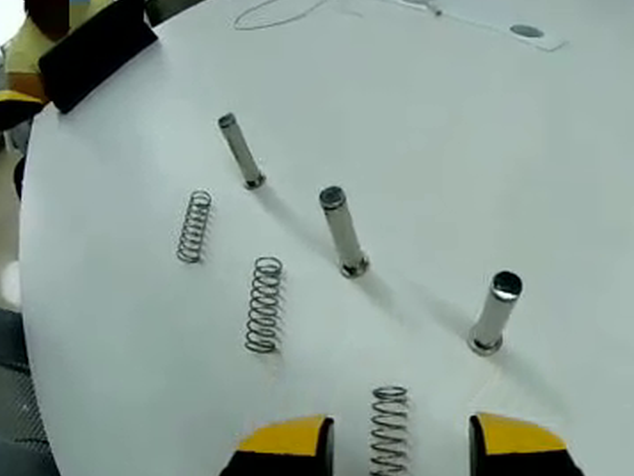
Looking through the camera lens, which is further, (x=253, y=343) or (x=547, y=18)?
(x=547, y=18)

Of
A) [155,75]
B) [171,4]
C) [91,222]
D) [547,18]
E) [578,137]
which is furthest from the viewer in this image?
[171,4]

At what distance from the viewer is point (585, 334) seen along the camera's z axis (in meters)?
0.147

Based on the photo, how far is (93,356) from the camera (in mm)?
215

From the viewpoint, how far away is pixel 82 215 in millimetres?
311

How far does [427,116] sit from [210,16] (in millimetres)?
544

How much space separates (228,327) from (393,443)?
10.8 cm

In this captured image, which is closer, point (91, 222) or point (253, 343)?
point (253, 343)

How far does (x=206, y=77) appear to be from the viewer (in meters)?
0.411

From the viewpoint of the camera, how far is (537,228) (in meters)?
0.190

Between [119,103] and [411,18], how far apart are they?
0.403 meters

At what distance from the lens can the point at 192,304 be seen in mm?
218

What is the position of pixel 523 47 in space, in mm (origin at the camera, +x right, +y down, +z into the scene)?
(208, -209, 316)

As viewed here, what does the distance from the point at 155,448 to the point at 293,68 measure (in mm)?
356

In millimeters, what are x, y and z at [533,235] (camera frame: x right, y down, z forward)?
(123, -2, 188)

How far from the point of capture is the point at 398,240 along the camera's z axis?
8.23 inches

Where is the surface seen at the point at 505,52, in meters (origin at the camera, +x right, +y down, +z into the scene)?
(0.183, -0.195, 0.314)

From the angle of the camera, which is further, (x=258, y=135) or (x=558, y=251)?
(x=258, y=135)

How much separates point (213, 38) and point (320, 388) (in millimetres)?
526

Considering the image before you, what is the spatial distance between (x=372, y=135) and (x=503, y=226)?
4.78 inches

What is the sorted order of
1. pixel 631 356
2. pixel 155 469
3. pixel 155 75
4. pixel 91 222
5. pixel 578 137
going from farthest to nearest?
pixel 155 75
pixel 91 222
pixel 578 137
pixel 155 469
pixel 631 356

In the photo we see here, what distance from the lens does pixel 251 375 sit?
18.3 centimetres

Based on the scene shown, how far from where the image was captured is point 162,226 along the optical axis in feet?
0.875
